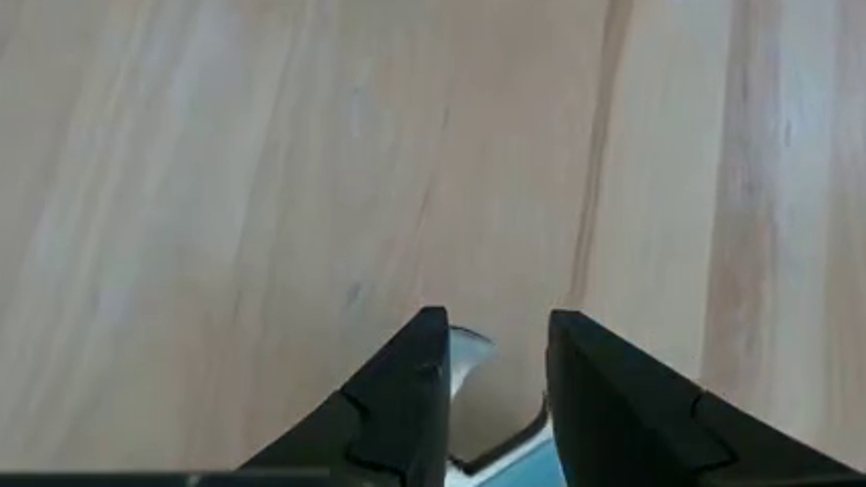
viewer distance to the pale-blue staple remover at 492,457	15.8 cm
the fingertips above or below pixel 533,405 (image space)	above
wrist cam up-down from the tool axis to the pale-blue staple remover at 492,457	5.3 cm down
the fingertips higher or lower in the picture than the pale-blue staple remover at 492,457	higher
